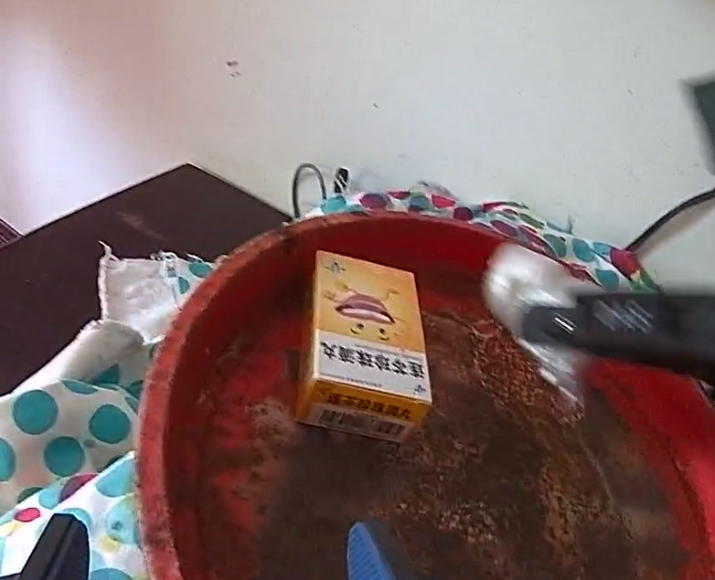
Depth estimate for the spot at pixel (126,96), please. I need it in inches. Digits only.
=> 27.5
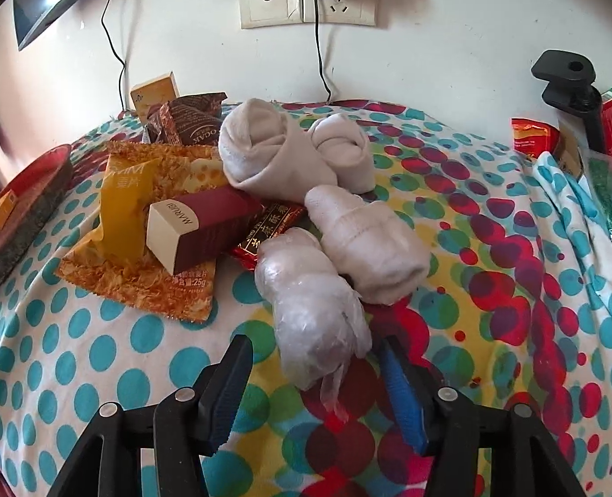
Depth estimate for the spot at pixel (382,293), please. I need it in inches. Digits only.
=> 5.1
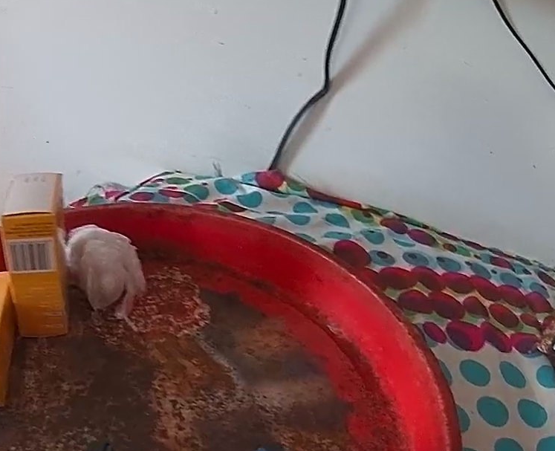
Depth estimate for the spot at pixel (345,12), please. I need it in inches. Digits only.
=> 15.4
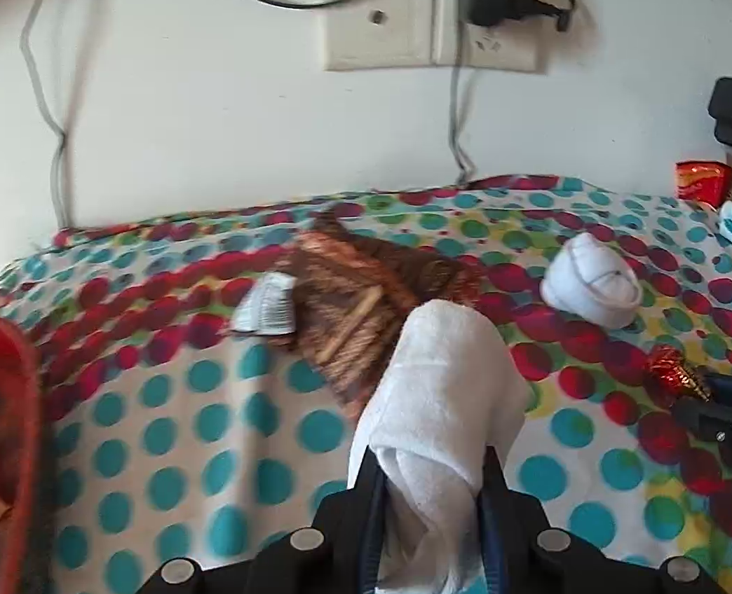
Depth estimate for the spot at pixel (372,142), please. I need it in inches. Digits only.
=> 14.2
